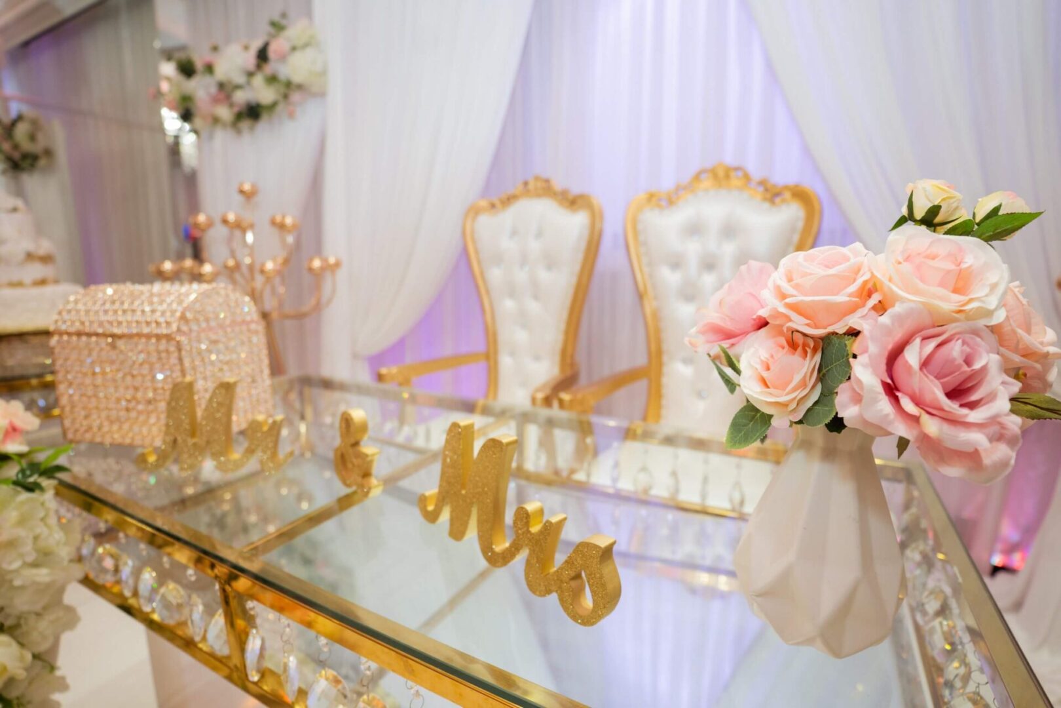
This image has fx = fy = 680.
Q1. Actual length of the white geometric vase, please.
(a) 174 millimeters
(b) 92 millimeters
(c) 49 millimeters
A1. (a) 174 millimeters

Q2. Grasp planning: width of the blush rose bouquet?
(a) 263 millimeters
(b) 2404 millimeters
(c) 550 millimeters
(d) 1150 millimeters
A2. (a) 263 millimeters

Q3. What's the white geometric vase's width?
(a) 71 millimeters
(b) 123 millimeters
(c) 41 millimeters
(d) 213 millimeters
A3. (b) 123 millimeters

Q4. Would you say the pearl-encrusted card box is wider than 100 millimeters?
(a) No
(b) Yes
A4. (b) Yes

